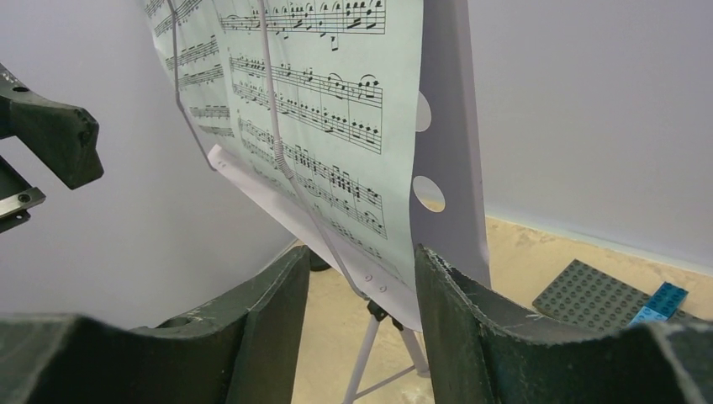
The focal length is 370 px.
Prompt: In the actual world, the point at (172, 204) is how far from the point at (56, 77) (cm)?
Response: 29.8 cm.

Prompt: What's the range from the camera to the point at (457, 334) (cm)?
Response: 7.9 cm.

Prompt: From where the camera sits, does the point at (172, 204) lie nearer than the point at (455, 39)? Reply YES or NO.
Response: NO.

Prompt: Who is nearer to the camera, the point at (56, 77) or the point at (161, 98)?
Response: The point at (56, 77).

Prompt: Could you estimate how far the point at (682, 23) is from the camera (cm)?
Response: 46.1 cm.

Prompt: Checking: how far is the point at (347, 142) from my camera right now (cm)?
Response: 15.7 cm.

Prompt: Please determine how far apart the point at (682, 23) and the point at (161, 98) are. [cm]
Response: 85.3 cm.

Prompt: how far is the point at (455, 39) from the point at (457, 334) in real life
[cm]
Response: 9.5 cm.

